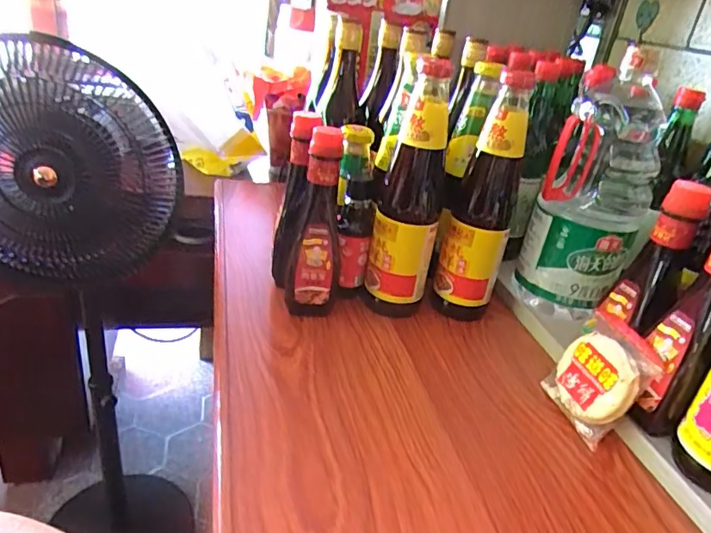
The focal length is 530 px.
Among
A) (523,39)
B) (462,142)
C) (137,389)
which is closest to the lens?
(462,142)

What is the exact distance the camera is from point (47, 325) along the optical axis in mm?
1159

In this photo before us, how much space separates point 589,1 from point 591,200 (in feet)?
2.546

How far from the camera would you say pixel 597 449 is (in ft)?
1.527

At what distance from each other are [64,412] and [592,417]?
1205 millimetres

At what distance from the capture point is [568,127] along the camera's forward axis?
0.612m

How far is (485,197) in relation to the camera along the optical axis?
0.599 m

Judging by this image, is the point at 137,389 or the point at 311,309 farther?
the point at 137,389

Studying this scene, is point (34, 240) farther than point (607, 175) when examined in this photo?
Yes

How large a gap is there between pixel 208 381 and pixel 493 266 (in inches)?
56.37

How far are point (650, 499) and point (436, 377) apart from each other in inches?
7.83

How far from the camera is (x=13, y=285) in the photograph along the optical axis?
1116mm

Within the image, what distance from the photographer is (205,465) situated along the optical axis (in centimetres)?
143.7

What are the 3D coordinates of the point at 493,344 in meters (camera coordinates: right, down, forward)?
(0.159, 0.090, 0.609)

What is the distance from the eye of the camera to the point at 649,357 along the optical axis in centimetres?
45.5

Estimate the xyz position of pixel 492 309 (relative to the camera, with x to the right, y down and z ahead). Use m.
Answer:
(0.171, 0.054, 0.659)

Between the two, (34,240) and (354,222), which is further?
(34,240)

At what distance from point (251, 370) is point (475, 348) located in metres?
0.252

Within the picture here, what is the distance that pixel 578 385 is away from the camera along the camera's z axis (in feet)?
1.616

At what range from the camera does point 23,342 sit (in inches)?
46.50

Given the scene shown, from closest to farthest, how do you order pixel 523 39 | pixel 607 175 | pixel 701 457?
pixel 701 457 → pixel 607 175 → pixel 523 39

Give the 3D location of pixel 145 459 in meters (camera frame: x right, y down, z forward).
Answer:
(-0.575, 0.530, 1.451)

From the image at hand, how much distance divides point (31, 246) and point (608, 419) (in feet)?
2.434
